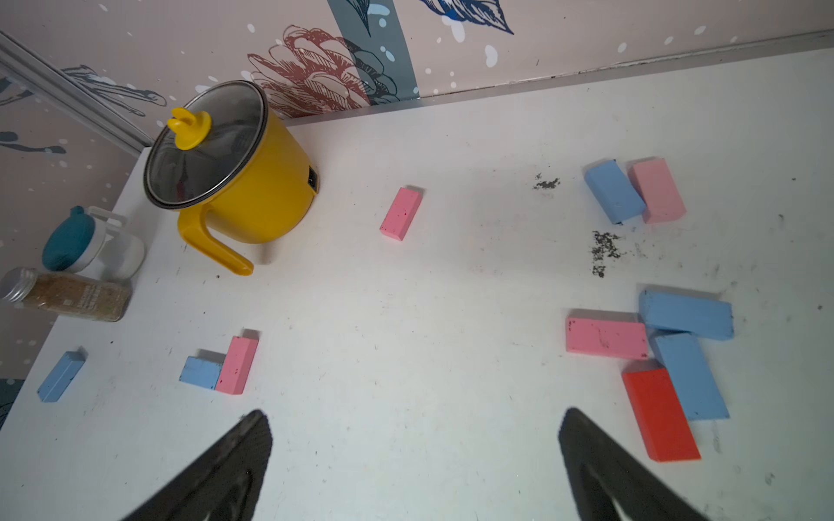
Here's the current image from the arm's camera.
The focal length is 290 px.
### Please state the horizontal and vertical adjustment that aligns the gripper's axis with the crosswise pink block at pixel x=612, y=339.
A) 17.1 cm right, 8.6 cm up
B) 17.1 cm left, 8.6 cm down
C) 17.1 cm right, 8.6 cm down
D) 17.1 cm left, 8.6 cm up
C)

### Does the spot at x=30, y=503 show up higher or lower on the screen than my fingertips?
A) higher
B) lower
B)

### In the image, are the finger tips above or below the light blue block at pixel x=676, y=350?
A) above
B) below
B)

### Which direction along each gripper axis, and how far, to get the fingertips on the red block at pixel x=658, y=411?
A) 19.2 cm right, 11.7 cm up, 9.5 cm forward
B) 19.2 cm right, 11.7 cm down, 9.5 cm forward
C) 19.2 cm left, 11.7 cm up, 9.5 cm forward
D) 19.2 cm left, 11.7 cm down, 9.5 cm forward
B)

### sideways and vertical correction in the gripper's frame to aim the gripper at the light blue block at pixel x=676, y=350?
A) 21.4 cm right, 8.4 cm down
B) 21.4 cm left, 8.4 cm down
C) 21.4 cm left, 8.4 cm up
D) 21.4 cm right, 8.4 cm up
A)

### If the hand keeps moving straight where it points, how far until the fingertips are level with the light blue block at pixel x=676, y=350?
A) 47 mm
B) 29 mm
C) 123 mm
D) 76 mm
C)

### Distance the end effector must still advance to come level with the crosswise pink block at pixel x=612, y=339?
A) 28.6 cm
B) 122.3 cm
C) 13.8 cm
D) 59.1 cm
C)

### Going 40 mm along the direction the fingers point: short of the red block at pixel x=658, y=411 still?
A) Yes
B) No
A)

